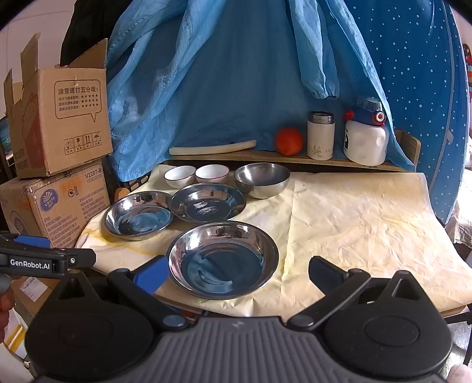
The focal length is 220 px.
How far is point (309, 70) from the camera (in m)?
0.381
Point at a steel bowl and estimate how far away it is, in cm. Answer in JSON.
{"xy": [264, 176], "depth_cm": 53.2}
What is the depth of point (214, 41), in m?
0.434
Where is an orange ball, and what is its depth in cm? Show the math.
Position in the image: (289, 140)
Edges: (274, 142), (303, 140)
Apparent span = √((303 − 274)² + (142 − 140)²) = 29 px
Actual span ≈ 7.1 cm
Distance = focal length × actual span / apparent span = 220 × 7.1 / 29 = 53.9 cm
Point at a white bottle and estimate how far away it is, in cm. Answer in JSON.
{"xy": [320, 127], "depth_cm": 45.6}
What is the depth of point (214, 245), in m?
0.347
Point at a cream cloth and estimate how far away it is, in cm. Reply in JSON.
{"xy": [374, 222], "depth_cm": 39.0}
